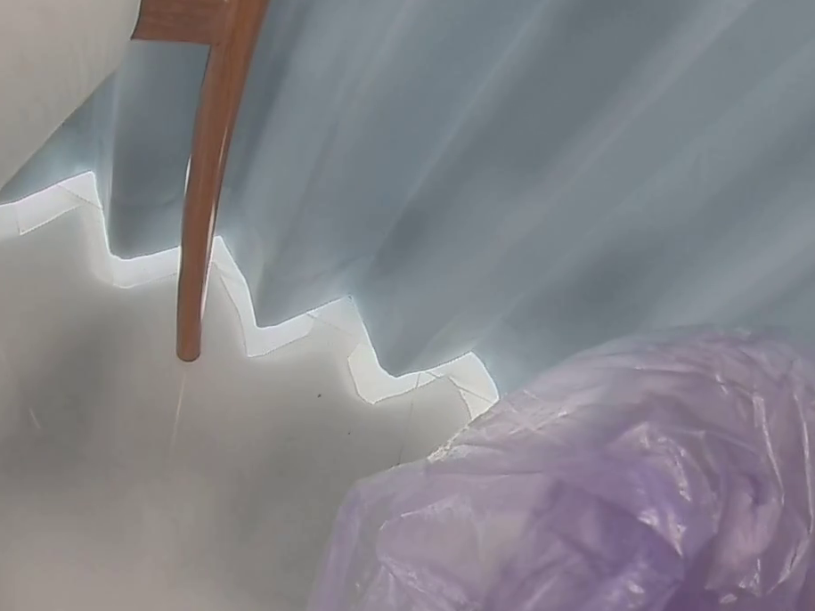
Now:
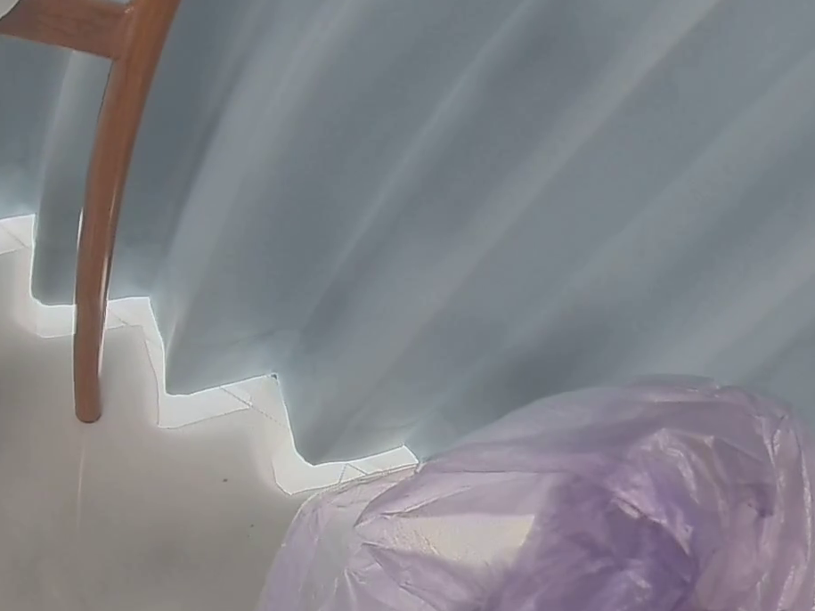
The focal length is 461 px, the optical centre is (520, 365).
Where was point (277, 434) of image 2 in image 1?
[361, 352]
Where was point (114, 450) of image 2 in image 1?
[210, 383]
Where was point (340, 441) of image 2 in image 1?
[420, 355]
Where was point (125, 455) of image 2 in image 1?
[221, 386]
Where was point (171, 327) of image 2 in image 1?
[257, 266]
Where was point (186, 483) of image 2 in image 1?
[286, 404]
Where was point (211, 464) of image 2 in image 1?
[304, 385]
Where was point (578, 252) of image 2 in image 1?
[639, 183]
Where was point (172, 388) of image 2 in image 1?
[261, 321]
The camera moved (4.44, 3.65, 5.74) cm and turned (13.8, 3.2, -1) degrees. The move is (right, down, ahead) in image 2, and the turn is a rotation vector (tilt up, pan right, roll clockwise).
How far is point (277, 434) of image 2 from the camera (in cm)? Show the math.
In image 1: (361, 352)
Lens distortion: too large to triangulate
Estimated depth: about 53.1 cm
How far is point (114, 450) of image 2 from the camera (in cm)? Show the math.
In image 1: (210, 383)
Lens distortion: too large to triangulate
Estimated depth: about 37.5 cm
